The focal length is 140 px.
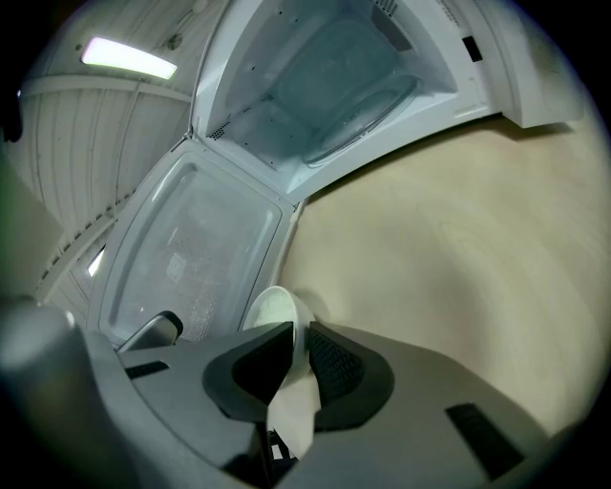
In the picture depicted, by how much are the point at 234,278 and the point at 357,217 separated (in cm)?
19.4

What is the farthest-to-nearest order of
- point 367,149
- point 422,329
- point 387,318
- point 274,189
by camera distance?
point 274,189 → point 367,149 → point 387,318 → point 422,329

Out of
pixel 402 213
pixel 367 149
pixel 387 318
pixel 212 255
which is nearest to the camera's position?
pixel 387 318

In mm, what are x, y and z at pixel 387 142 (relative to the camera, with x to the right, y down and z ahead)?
(99, -127, 132)

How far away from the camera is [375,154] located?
0.493 ft

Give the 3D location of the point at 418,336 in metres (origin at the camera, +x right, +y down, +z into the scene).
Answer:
(0.078, 0.058, 0.073)

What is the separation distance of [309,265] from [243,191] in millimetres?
167

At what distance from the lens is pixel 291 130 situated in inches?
12.69

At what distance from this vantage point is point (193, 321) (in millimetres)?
160

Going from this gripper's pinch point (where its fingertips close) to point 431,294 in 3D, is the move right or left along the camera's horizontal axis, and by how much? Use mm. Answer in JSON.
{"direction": "right", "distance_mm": 97}

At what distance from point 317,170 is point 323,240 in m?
0.112

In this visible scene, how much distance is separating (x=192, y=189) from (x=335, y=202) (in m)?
0.223

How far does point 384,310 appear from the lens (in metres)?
0.101

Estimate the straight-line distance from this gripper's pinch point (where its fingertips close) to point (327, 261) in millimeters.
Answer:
90

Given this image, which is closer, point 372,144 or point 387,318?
point 387,318

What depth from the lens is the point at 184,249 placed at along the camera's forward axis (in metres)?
0.169

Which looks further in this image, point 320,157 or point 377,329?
point 320,157

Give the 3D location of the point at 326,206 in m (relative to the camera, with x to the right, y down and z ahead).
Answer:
(0.040, -0.074, 0.235)

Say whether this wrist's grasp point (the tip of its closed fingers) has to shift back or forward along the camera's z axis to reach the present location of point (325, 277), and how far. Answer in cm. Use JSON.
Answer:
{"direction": "forward", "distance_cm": 6.2}

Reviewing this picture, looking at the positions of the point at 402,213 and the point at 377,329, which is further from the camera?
the point at 402,213

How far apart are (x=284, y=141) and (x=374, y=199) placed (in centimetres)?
28.0

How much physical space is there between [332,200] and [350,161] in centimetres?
6.8

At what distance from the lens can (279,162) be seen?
0.276 m

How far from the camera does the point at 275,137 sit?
28.7cm

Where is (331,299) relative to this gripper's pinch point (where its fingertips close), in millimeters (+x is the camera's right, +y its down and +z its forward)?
(38, -2, 40)

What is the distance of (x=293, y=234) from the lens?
0.274 meters

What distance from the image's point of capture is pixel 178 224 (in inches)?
6.51
